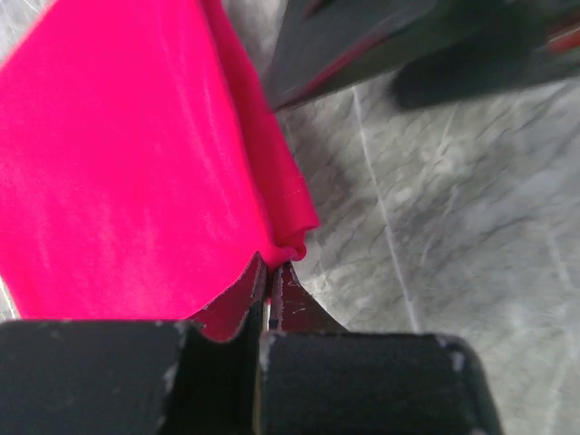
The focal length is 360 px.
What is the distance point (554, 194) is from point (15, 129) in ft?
1.058

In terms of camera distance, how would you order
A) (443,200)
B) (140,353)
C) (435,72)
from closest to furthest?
(140,353), (435,72), (443,200)

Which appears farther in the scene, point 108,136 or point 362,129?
point 108,136

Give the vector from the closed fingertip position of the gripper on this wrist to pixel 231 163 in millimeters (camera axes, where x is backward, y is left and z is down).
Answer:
(-31, 23, -46)

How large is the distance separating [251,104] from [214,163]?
0.120 feet

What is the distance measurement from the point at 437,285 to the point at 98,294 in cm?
20.8

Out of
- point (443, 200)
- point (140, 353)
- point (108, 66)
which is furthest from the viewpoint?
point (108, 66)

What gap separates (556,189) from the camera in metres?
0.173

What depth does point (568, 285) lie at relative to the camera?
0.175m

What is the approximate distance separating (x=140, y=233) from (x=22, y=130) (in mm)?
111

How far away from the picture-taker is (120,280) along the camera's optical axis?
0.222 meters

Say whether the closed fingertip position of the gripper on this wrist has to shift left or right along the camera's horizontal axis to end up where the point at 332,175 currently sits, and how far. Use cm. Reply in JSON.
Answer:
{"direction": "right", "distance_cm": 3.0}

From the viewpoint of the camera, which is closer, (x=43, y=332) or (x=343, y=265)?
(x=43, y=332)

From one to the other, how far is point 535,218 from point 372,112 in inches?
3.88

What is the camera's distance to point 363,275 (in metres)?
0.201

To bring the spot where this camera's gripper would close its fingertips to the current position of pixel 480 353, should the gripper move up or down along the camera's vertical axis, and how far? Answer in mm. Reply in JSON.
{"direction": "down", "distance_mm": 54}

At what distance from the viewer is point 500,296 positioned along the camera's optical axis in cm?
18.4

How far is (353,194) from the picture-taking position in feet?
0.648

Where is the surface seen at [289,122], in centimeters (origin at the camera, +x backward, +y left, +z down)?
(-20.3, 0.0, -5.5)

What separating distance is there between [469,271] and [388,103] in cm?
9.9

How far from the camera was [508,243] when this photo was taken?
0.180 m

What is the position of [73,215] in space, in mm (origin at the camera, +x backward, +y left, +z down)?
(-231, 141, -3)

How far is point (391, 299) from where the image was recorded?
0.649 feet

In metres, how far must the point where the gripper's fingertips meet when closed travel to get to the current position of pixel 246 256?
0.047

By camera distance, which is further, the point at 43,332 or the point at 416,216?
the point at 416,216

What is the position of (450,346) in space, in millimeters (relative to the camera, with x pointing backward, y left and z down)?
(-33, -15, 12)

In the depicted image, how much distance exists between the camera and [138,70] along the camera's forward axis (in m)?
0.203
